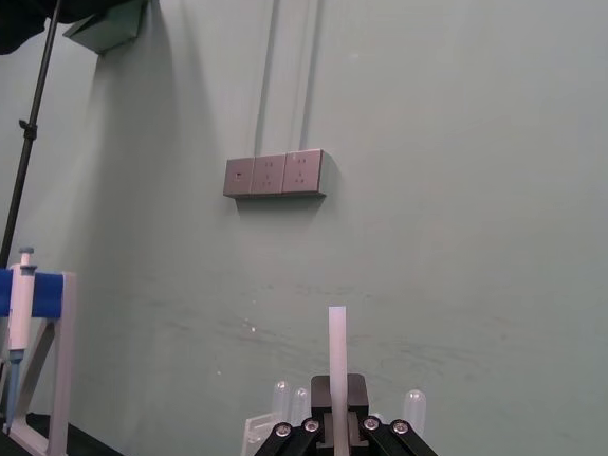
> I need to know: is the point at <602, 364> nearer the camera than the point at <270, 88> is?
yes
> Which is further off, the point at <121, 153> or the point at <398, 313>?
the point at <121, 153>
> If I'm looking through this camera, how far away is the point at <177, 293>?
around 104.3 cm
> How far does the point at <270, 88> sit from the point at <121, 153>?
around 60.1 cm
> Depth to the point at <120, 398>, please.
around 110.1 cm
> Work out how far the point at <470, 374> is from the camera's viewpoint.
around 62.2 cm
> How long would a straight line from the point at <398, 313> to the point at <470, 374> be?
around 14.6 cm
